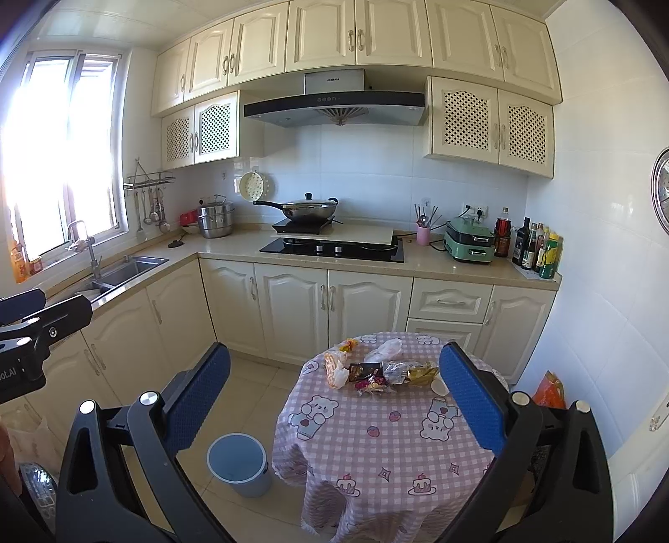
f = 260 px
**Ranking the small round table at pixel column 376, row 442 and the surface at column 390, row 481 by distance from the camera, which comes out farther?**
the small round table at pixel column 376, row 442

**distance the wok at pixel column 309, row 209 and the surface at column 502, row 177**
1256 millimetres

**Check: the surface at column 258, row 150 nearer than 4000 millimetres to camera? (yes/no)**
yes

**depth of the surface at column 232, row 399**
1315 millimetres

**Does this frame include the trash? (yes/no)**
yes

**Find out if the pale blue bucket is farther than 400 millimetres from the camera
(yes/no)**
yes

